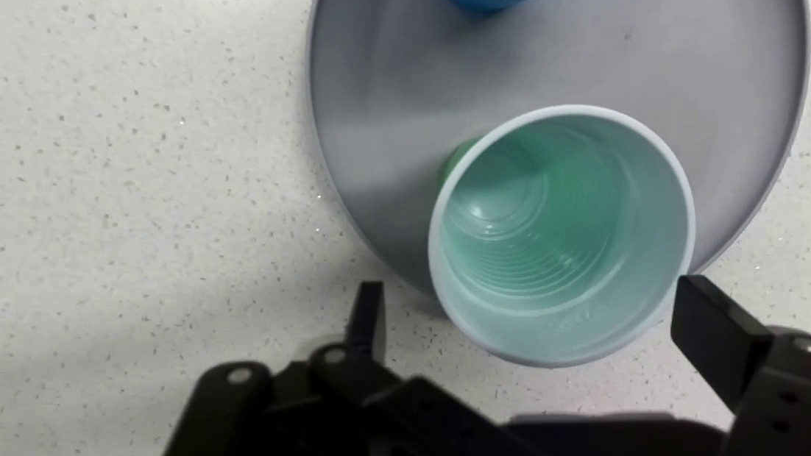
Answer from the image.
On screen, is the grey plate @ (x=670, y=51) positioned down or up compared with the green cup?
up

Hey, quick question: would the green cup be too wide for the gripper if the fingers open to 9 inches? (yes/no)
no

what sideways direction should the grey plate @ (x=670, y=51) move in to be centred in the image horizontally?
left

